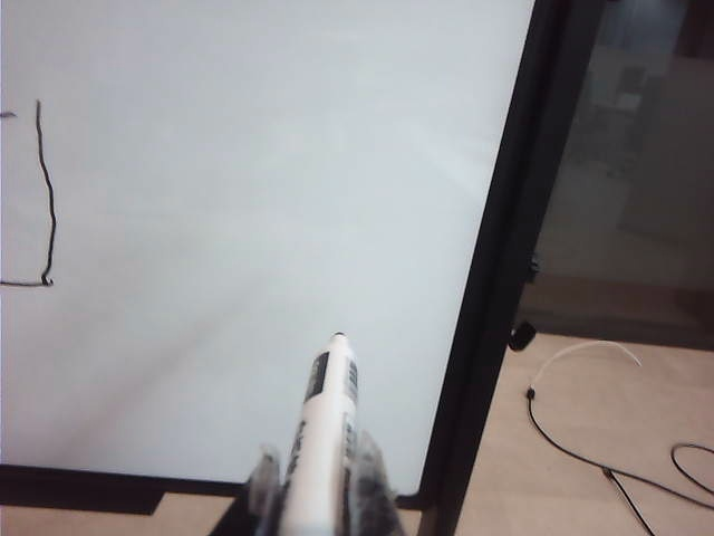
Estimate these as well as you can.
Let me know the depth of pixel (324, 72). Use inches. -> around 12.2 inches
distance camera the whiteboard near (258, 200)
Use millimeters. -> around 339 millimeters
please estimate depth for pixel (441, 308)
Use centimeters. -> around 37.7 centimeters
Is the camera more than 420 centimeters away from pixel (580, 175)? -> no
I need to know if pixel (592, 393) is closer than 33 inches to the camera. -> no
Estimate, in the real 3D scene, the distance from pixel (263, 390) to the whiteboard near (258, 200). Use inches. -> around 6.0 inches
